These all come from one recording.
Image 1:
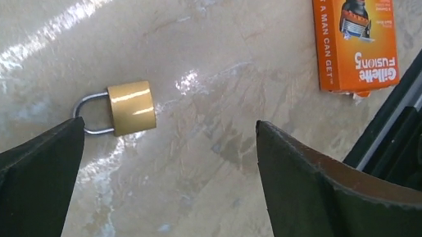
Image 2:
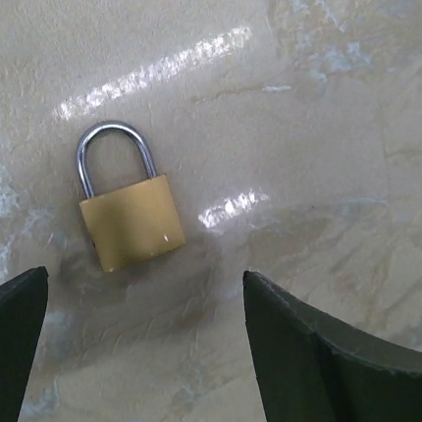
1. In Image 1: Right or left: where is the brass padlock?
left
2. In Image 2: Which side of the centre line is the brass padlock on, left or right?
left
